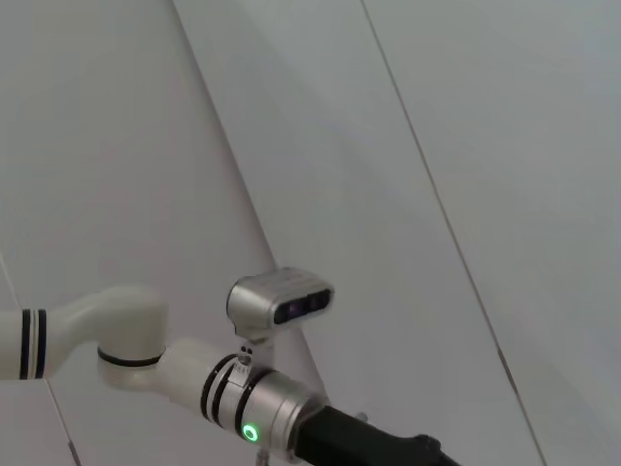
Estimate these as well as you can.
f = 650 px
I'm trying to tell which is farther from the camera, the spot at (450,341) or the spot at (99,2).
The spot at (99,2) is the farther one.
Please report the distance between the lens and the spot at (398,364).
Close to 881 millimetres.
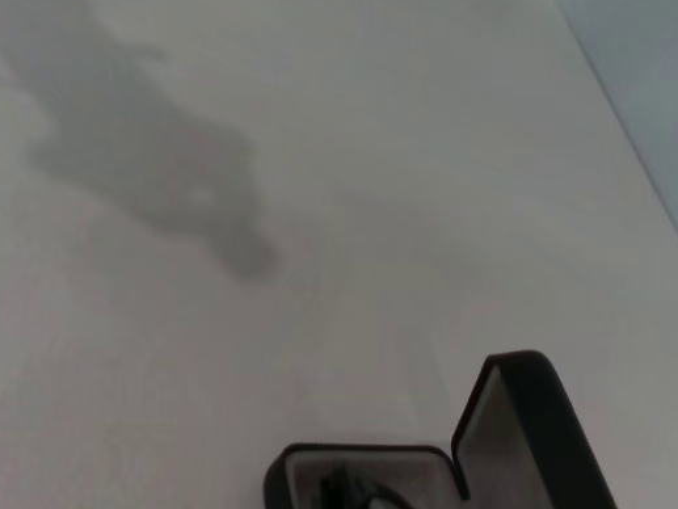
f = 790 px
I'm trying to tell which is farther from the camera, the spot at (80,505) or the spot at (175,51).
The spot at (175,51) is the farther one.
Please report the distance between the lens and the spot at (3,444).
Close to 197 millimetres.
